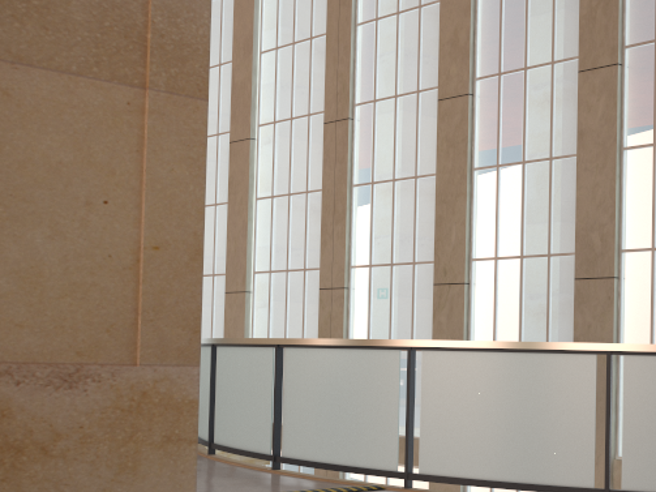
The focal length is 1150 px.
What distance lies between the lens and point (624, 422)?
480 inches

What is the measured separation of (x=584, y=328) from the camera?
19028 millimetres

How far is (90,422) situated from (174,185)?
6.20 ft

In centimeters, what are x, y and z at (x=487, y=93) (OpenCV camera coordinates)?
(292, -279, 2132)

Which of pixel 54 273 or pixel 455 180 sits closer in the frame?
pixel 54 273

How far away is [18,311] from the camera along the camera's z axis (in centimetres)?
797

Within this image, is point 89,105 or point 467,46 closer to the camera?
point 89,105

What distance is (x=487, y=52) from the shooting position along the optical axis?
2140cm

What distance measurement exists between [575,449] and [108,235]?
6.21m

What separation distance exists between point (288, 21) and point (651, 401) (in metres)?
16.0

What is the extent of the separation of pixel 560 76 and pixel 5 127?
541 inches

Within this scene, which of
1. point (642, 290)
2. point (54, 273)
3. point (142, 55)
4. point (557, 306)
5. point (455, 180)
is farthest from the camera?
point (455, 180)

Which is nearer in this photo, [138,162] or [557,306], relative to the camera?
[138,162]

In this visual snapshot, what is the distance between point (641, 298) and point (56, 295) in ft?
40.7

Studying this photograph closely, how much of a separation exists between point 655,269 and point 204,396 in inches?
291

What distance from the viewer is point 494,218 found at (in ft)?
68.6

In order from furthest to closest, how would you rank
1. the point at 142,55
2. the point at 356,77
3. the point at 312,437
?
the point at 356,77 > the point at 312,437 > the point at 142,55

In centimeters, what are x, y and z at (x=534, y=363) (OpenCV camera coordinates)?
(228, 130, 1266)

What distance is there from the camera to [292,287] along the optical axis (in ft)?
82.4

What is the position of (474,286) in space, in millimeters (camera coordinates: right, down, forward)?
(2683, 746, 21145)

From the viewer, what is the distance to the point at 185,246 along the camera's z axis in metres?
8.87

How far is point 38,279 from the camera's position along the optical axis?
8.08m

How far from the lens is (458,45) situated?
71.5 ft
